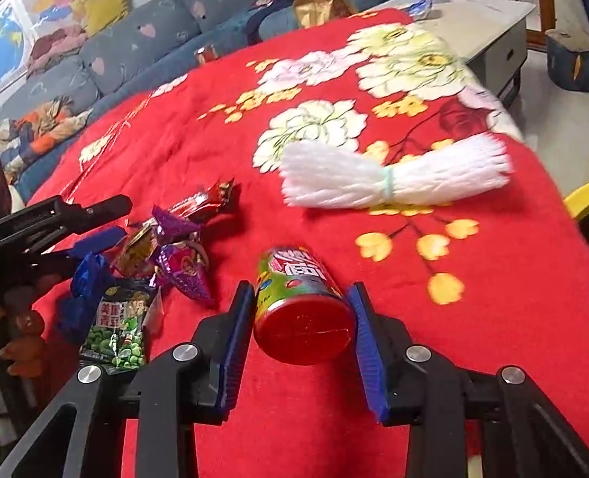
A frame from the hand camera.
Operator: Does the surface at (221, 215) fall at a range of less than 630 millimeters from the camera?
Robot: Yes
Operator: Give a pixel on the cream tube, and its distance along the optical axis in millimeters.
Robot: Not in this picture
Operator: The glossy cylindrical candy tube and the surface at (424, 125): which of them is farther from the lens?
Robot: surface at (424, 125)
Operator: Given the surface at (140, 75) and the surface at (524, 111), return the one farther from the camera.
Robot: surface at (140, 75)
